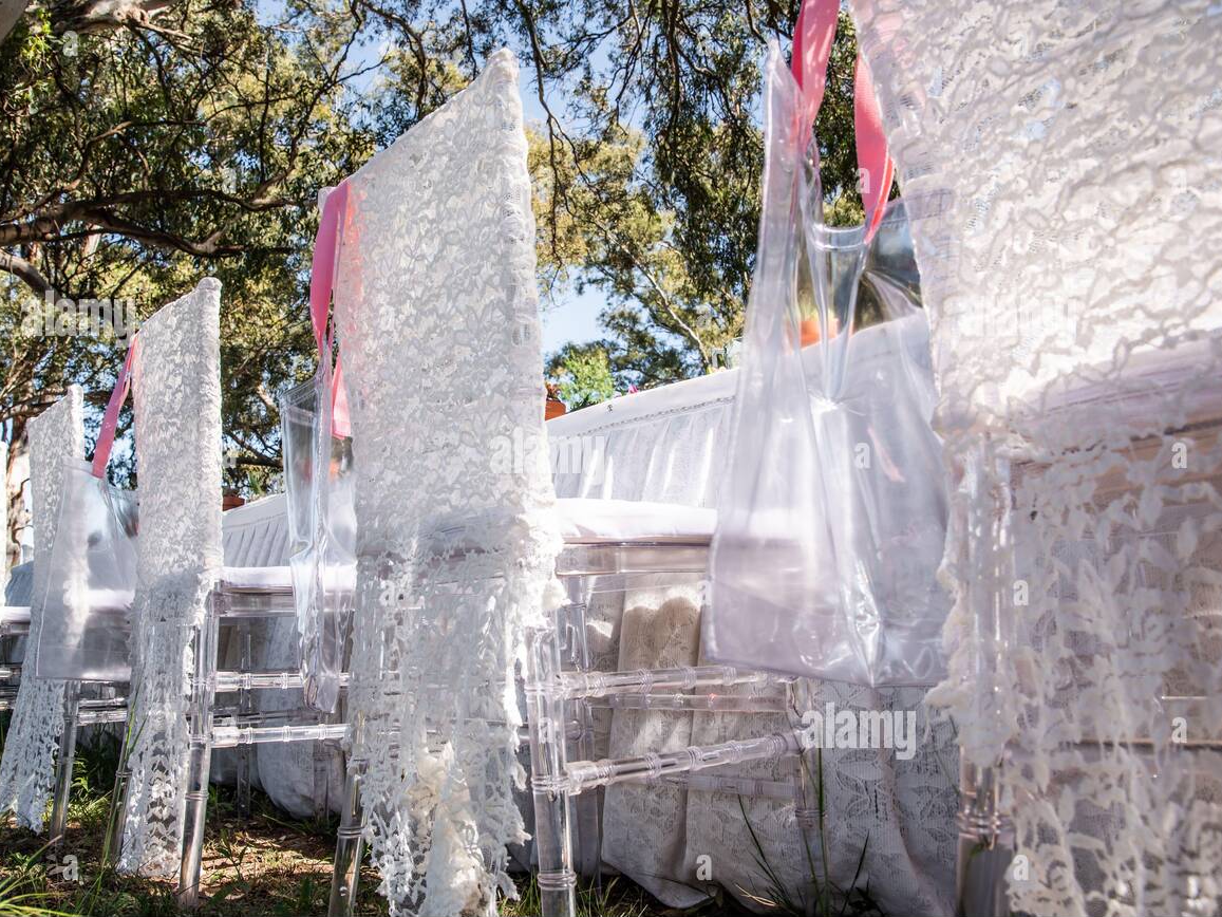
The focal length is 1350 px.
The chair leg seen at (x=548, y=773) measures 0.03 metres across.
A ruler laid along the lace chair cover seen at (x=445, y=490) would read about 0.80 metres.
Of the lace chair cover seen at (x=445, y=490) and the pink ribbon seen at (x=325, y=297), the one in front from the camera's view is the lace chair cover.
